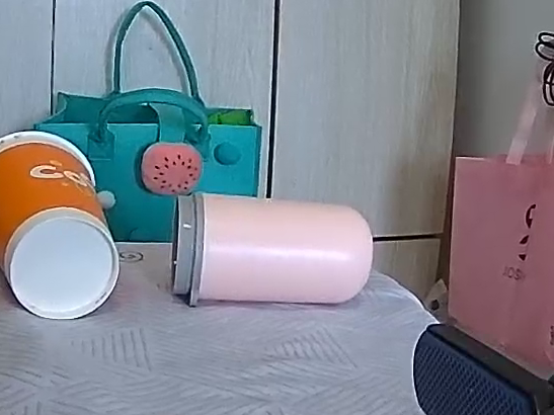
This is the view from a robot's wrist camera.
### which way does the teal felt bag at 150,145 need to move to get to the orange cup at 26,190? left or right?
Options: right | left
left

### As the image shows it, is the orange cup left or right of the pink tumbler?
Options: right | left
left

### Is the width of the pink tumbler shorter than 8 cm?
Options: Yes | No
Yes

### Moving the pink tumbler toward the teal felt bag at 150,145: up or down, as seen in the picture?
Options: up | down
up

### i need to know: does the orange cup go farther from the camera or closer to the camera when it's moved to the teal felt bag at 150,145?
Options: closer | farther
farther

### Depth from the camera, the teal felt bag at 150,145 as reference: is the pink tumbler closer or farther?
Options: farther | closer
closer

